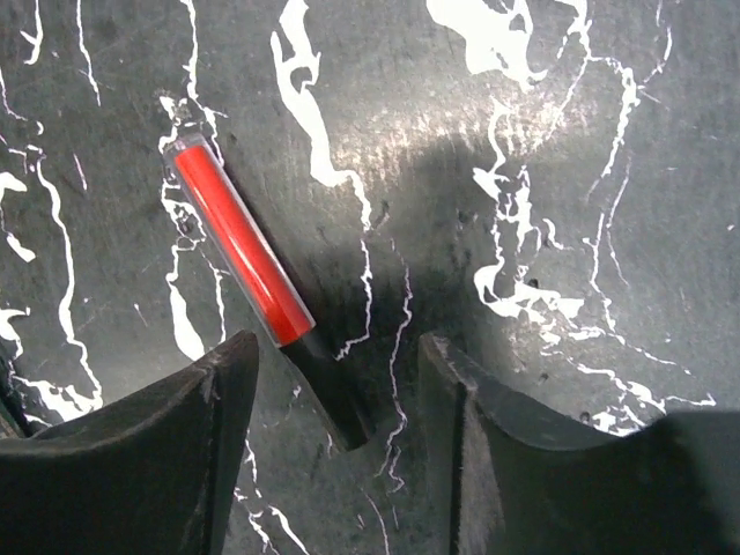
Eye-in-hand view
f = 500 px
The distance from the camera to the red pencil at (241, 244) comes out to 5.7 inches.
The surface at (61, 28) lies at a distance from the surface at (157, 298) of about 3.4 inches.
In this image, the depth of the surface at (323, 265) is roughly 6.1 inches.
The depth at the surface at (590, 413) is 5.9 inches.
From the look of it, the surface at (157, 298) is 6.4 inches from the camera.
